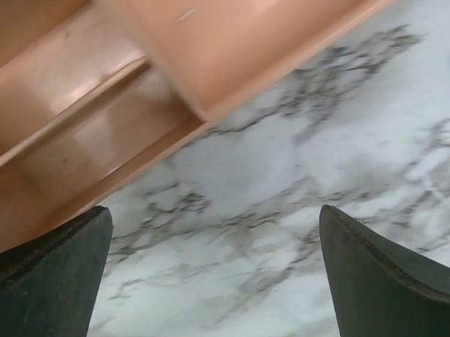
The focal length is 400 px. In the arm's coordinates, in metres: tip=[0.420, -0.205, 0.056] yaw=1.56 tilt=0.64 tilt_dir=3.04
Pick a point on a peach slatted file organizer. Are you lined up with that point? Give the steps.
Peach slatted file organizer: pixel (40, 71)
Spot straight below the gripper: (210, 185)
Offset right in the picture ≈ -0.072 m
Offset up in the picture ≈ 0.053 m
Picture right, in the arm's axes = (cos(yaw), sin(yaw)) = (cos(1.56), sin(1.56)) = (0.011, 1.000)
Picture up, in the arm's axes = (-sin(yaw), cos(yaw)) = (-1.000, 0.011)
Move = offset right × picture right + offset up × picture up = -0.072 × (0.011, 1.000) + 0.053 × (-1.000, 0.011) = (-0.054, -0.071) m
Goal = tip + move = (0.420, -0.205) + (-0.054, -0.071) = (0.366, -0.276) m
Length of the move = √((-0.054)² + (-0.071)²) = 0.089 m
Lined up (within 0.02 m)? 0.089 ≥ 0.02, so no
